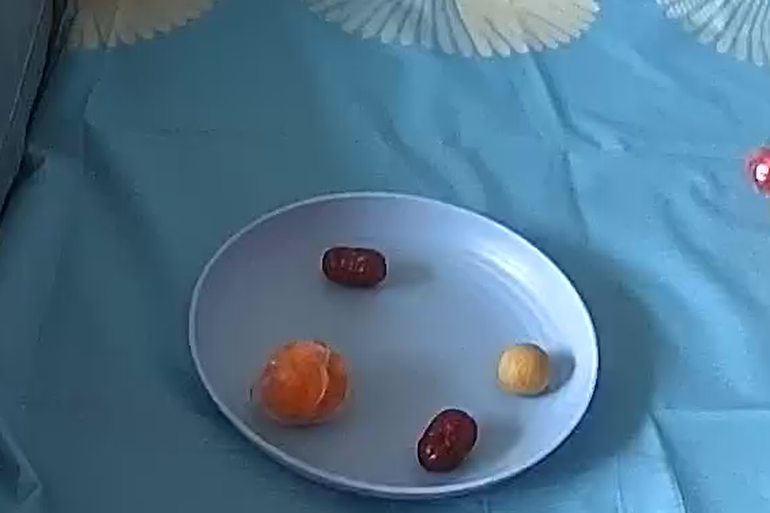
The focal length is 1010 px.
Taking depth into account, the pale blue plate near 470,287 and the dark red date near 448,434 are 11.4 cm apart.
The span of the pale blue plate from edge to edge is 20.2 cm.
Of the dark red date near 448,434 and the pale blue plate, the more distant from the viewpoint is the pale blue plate.
